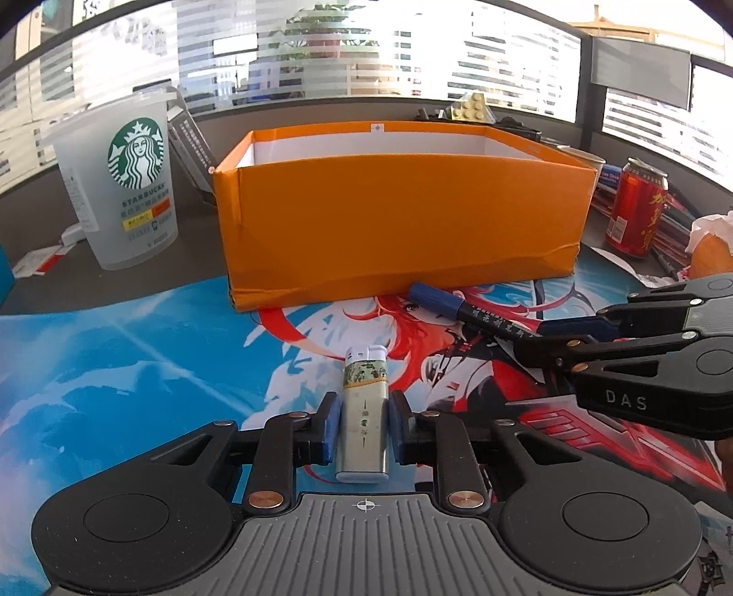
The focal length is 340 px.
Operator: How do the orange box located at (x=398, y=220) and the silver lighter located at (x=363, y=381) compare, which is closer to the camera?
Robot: The silver lighter
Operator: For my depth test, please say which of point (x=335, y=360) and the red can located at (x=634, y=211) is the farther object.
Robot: The red can located at (x=634, y=211)
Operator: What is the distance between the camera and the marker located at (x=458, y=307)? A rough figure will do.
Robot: 22 centimeters
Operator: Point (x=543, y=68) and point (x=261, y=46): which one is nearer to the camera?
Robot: Point (x=261, y=46)
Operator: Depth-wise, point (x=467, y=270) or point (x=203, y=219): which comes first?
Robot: Point (x=467, y=270)
